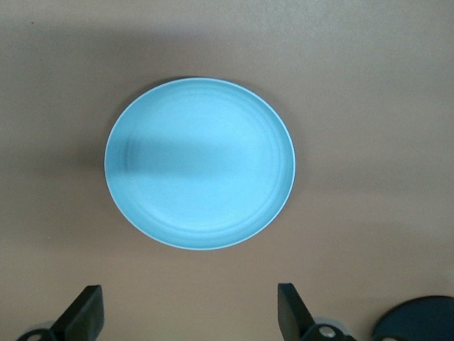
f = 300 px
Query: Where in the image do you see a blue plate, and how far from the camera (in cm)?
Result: [200, 163], 32.6 cm
